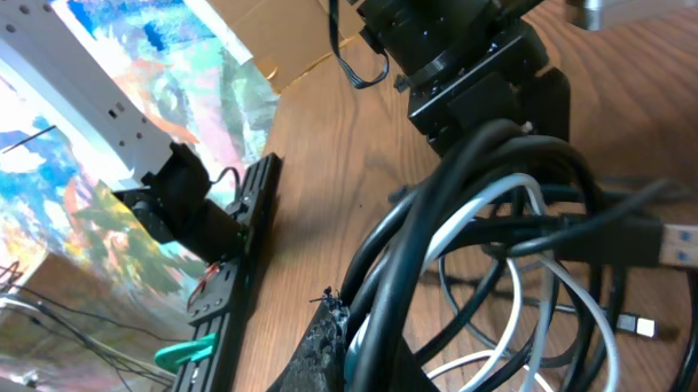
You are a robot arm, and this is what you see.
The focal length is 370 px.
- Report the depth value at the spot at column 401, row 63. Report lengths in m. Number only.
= 0.186
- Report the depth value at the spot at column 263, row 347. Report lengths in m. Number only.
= 0.350
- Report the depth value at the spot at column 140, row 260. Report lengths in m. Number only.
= 1.343
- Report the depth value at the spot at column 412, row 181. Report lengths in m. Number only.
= 0.382
